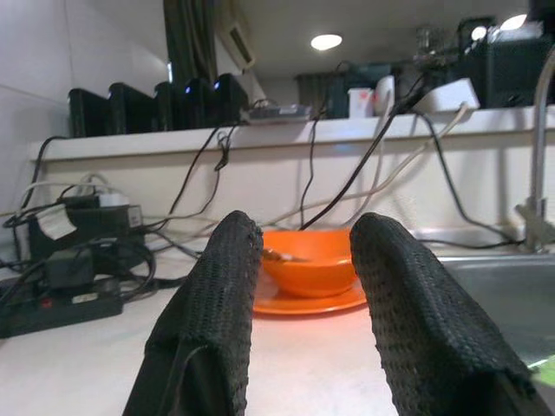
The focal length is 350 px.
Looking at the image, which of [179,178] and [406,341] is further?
[179,178]

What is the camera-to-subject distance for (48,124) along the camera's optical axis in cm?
73.7

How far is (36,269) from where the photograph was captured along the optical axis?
408 mm

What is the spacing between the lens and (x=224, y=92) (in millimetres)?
692

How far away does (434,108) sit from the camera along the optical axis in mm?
582

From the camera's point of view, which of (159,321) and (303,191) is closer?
(159,321)

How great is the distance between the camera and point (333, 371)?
268mm

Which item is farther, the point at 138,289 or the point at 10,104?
the point at 10,104

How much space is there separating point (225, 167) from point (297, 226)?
182mm

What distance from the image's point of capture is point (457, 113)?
57.9cm

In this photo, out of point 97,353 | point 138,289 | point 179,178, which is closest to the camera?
point 97,353

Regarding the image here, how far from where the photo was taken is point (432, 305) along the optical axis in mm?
62

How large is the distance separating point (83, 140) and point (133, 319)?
44.4 centimetres

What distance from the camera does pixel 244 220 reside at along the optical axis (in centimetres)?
9.5

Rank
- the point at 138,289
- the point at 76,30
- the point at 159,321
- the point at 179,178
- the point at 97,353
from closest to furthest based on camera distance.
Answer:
1. the point at 159,321
2. the point at 97,353
3. the point at 138,289
4. the point at 179,178
5. the point at 76,30

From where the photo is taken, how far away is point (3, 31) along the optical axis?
0.64 metres

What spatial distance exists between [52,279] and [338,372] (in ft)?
1.05

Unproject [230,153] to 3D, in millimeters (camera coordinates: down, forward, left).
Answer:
(-107, 675, 96)

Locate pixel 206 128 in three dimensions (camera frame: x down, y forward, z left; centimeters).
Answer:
(-16.5, 71.5, 14.9)

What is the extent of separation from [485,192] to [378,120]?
23.7cm

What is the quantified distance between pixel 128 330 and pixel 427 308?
379 millimetres

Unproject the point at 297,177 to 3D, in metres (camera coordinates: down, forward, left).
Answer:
(-0.061, 0.661, -0.034)

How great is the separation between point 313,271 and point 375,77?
17.12 inches
